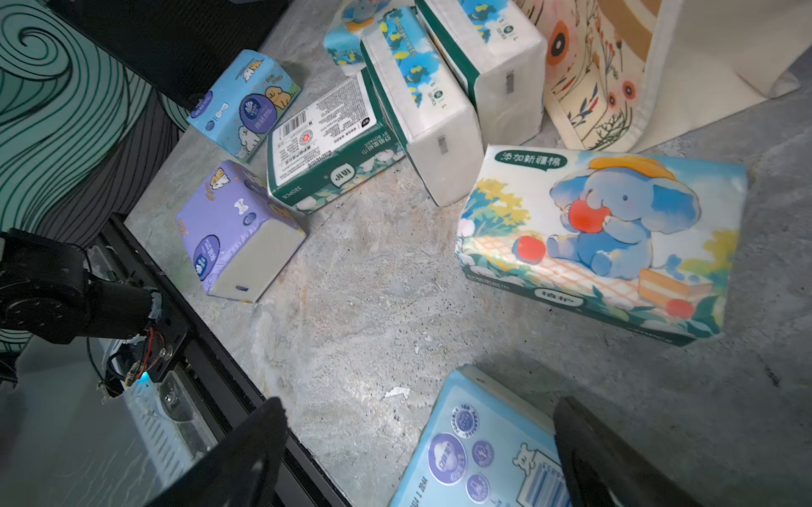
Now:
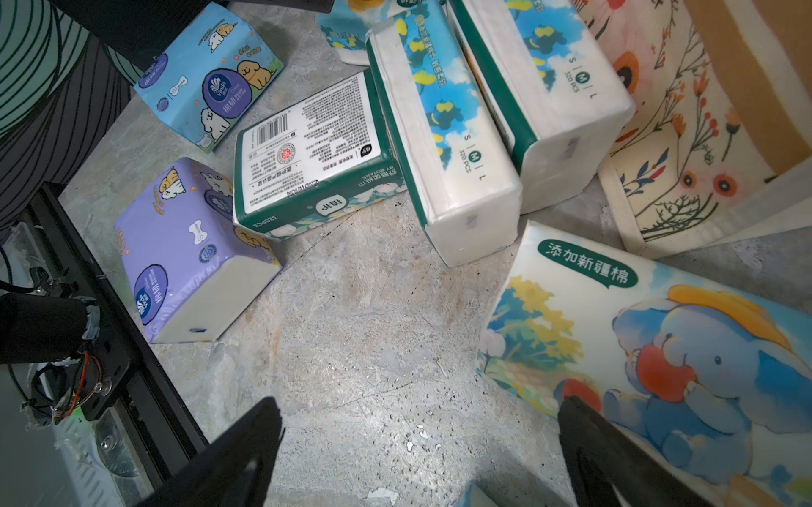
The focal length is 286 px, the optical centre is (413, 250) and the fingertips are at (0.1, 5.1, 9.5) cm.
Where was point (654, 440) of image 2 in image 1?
[584, 262]
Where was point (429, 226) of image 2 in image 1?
[410, 147]
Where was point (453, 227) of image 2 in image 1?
[429, 149]
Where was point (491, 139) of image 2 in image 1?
[449, 82]
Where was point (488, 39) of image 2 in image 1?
[443, 20]
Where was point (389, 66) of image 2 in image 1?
[376, 54]
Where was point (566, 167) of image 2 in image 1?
[513, 101]
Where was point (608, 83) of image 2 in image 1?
[525, 28]
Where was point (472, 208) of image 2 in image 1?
[439, 128]
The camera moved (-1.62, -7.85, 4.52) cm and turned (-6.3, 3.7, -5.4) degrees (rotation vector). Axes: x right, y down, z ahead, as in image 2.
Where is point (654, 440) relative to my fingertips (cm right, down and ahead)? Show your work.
Same point in image 1: (584, 262)
Lens distortion: small
With the camera's turn undone = (584, 262) rotated by (6.3, -3.7, 5.4) degrees = (559, 245)
Disparity in y = 245 - 440 = -195 px
Pixels from centre = 245 - 250 = -5 px
Depth = (focal length * move down - pixels from centre * move ahead) / disparity = (286 * (-7.85) - (-5) * 4.52) / (-195) = (-2245.1 - (-22.6)) / (-195) = -2222.5 / (-195) = 11.4 cm
Right of the camera ~ 9.6 cm
Down from the camera ~ 7.1 cm
Offset = (right, down, depth) - fingertips = (9.6, 7.1, 11.4) - (0.1, 5.1, 9.5) = (9.5, 2.0, 1.9) cm
Is that point where the fingertips would close? no
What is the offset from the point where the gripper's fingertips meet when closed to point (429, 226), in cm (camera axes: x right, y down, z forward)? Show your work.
Same point in image 1: (410, 147)
Lens distortion: small
With the camera's turn undone = (410, 147) rotated by (6.3, -3.7, 5.4) degrees = (403, 109)
Disparity in y = 109 - 226 = -117 px
Pixels from centre = 109 - 250 = -141 px
Depth = (focal length * move down - pixels from centre * move ahead) / disparity = (286 * (-7.85) - (-141) * 4.52) / (-117) = (-2245.1 - (-637.32)) / (-117) = -1607.78 / (-117) = 13.7 cm
Right of the camera = (x - centre x) * depth / focal length = (429 - 413) * 13.7 / 286 = 0.8 cm
Down from the camera = (y - centre y) * depth / focal length = (226 - 250) * 13.7 / 286 = -1.1 cm
Offset = (right, down, depth) - fingertips = (0.8, -1.1, 13.7) - (0.1, 5.1, 9.5) = (0.7, -6.2, 4.2) cm
Is that point where the fingertips would close? no
